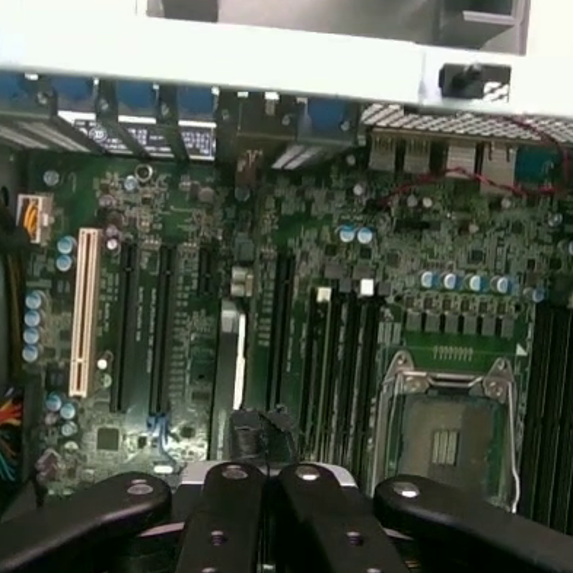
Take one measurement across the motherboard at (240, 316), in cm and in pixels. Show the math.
Actual size ≈ 27.2 cm
Edges: (26, 311), (533, 325)
Size in pixels = √((533 − 26)² + (325 − 311)²) = 507 px
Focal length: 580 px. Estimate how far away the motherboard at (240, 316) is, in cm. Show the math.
Depth = focal length × actual size / size in pixels = 580 × 27.2 / 507 = 31.1 cm
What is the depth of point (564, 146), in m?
0.275
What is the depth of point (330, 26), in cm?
31.9
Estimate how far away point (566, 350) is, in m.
0.311
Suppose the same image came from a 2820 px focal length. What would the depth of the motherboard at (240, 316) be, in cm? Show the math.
Depth = focal length × actual size / size in pixels = 2820 × 27.2 / 507 = 151.3 cm
